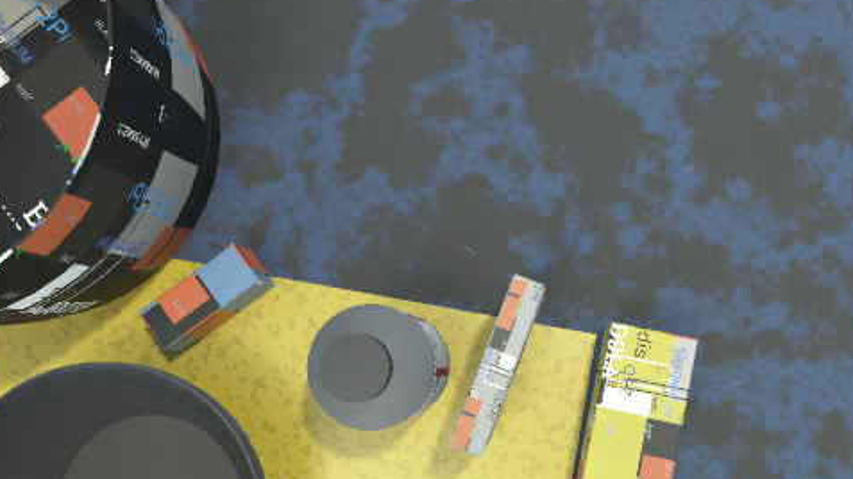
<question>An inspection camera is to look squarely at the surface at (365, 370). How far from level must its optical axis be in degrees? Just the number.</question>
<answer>90</answer>
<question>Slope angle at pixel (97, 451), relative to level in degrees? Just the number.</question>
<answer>0</answer>
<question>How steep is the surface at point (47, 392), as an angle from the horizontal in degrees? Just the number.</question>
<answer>75</answer>
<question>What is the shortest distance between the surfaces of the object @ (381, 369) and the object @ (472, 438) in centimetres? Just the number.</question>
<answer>2</answer>
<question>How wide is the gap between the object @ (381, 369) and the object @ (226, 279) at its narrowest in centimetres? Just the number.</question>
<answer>5</answer>
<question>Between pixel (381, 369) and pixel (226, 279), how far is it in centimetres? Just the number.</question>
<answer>15</answer>
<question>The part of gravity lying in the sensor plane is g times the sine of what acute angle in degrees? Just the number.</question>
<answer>9</answer>
